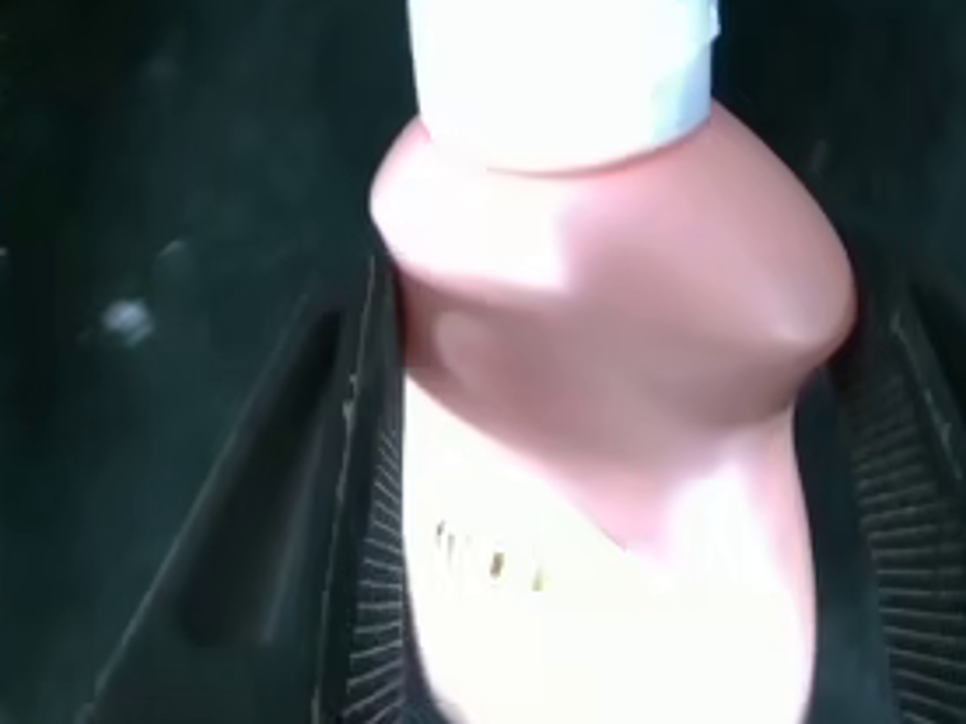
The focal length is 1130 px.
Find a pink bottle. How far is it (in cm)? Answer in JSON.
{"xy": [617, 253], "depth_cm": 10.3}
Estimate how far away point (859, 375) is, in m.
0.11
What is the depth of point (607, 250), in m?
0.10
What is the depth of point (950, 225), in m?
0.14
